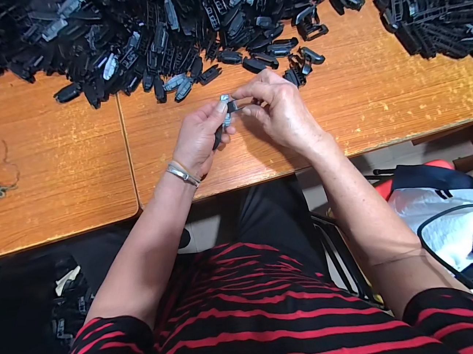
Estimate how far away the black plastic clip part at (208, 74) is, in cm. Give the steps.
Endpoints: (199, 82), (220, 67)
True size ~ 5.1 cm
Size in pixels = sqrt((220 - 199)**2 + (82 - 67)**2) = 26 px
Focal length ~ 220 px
Distance = focal length * true size / size in pixels = 220 * 5.1 / 26 = 43.2 cm
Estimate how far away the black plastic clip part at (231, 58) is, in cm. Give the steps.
Endpoints: (217, 55), (242, 58)
True size ~ 5.0 cm
Size in pixels = sqrt((242 - 217)**2 + (58 - 55)**2) = 25 px
Distance = focal length * true size / size in pixels = 220 * 5.0 / 25 = 44.0 cm
